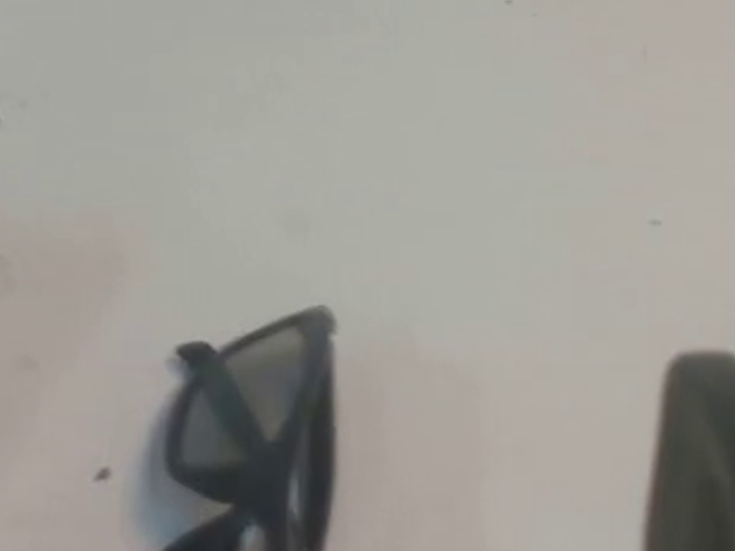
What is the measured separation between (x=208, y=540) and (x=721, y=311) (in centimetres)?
16.2

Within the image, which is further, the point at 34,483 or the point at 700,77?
the point at 700,77

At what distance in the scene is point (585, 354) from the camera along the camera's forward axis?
0.39 m

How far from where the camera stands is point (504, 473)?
1.170 feet

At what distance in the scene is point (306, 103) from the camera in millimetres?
497

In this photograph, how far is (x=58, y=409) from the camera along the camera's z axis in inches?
14.90

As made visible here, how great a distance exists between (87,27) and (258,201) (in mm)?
137

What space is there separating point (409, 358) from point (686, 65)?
0.597ft

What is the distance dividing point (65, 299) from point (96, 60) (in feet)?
0.46

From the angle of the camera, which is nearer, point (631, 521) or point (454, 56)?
point (631, 521)

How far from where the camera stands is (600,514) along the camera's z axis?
34.6 centimetres

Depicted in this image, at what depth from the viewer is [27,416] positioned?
0.38 meters

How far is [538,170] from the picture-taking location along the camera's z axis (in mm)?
462

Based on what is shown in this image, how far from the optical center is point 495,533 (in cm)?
34.1

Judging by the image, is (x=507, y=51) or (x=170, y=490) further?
(x=507, y=51)

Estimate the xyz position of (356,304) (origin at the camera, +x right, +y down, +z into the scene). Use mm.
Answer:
(-3, 8, 410)

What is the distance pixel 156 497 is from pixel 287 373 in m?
0.04

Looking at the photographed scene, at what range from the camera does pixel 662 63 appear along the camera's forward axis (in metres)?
0.51

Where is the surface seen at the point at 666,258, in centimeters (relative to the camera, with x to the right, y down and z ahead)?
(8.4, -0.5, 42.4)

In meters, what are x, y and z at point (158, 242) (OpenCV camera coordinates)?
(-0.063, -0.010, 0.434)

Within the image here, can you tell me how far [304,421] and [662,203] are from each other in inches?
6.18
